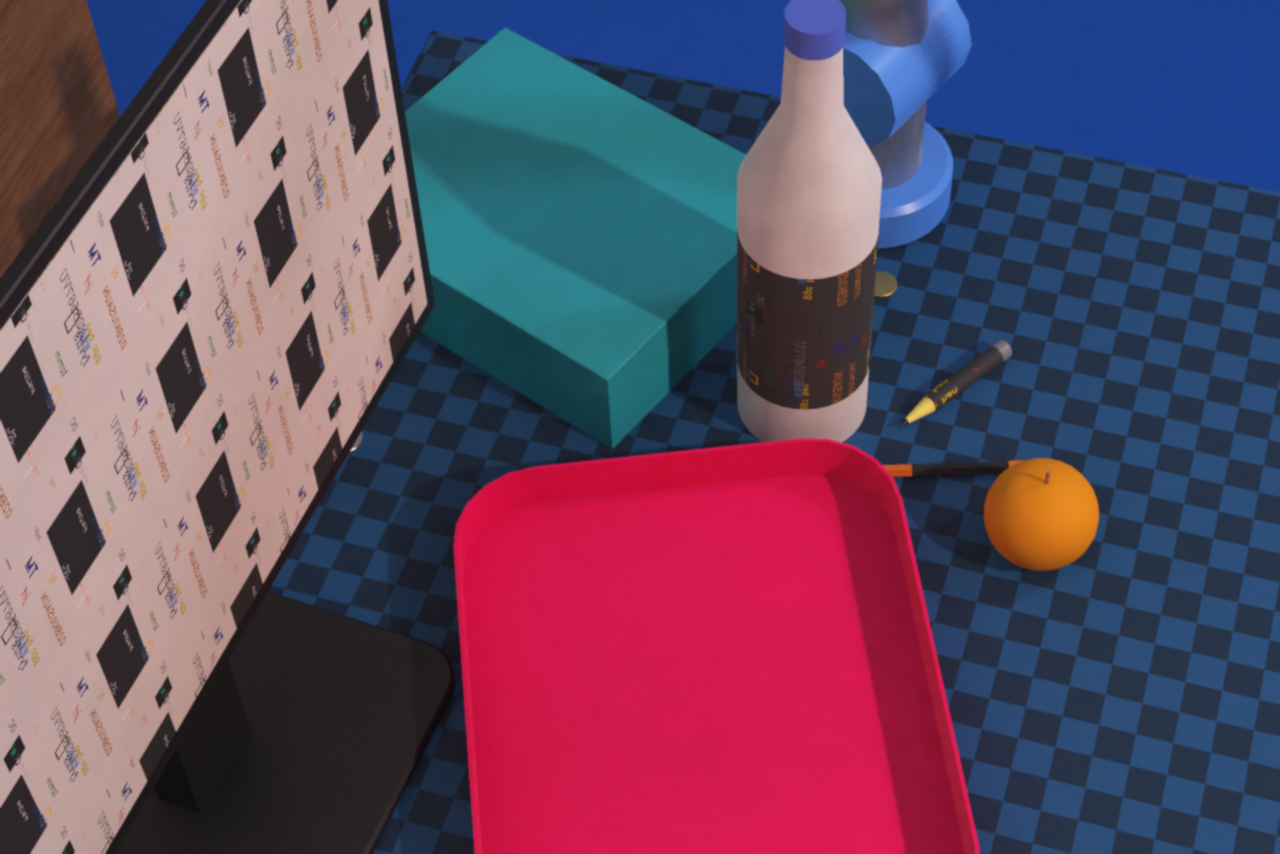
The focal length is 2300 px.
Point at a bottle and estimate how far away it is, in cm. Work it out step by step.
Position in the image: (807, 247)
Edges: (737, 221), (878, 221)
Span in the image = 878 − 737 = 141 px
True span ≈ 7.4 cm
Distance = focal length × true span ÷ span in the image = 2300 × 7.4 ÷ 141 = 120.7 cm
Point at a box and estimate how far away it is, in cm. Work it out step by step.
Position in the image: (572, 234)
Edges: (479, 367), (642, 100)
Span in the image = √((642 − 479)² + (367 − 100)²) = 313 px
True span ≈ 20.0 cm
Distance = focal length × true span ÷ span in the image = 2300 × 20.0 ÷ 313 = 147.0 cm
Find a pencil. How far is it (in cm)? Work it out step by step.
Position in the image: (949, 468)
Edges: (888, 471), (1008, 467)
Span in the image = √((1008 − 888)² + (471 − 467)²) = 120 px
True span ≈ 6.8 cm
Distance = focal length × true span ÷ span in the image = 2300 × 6.8 ÷ 120 = 130.3 cm
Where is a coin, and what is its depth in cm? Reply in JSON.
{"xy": [884, 284], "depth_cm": 140.5}
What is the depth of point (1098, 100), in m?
2.75
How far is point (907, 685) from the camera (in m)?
1.23
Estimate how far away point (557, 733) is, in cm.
121.5
